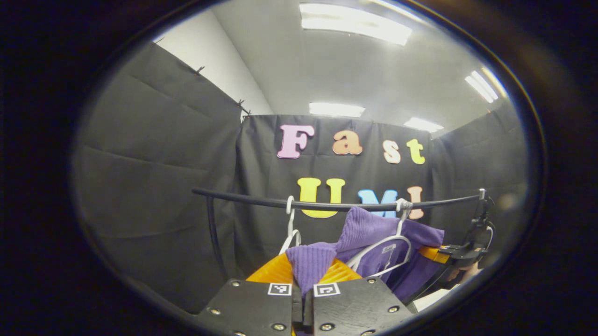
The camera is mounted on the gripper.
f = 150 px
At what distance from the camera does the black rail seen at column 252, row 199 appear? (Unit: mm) It's roughly 335 mm from the lens.
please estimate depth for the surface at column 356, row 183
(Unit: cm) About 108.3 cm from the camera.
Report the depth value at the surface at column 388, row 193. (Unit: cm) Roughly 103.5 cm.
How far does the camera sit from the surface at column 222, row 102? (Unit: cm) Approximately 98.3 cm.
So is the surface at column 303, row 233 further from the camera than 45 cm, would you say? yep
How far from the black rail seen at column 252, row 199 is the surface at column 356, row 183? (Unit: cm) 92.8 cm
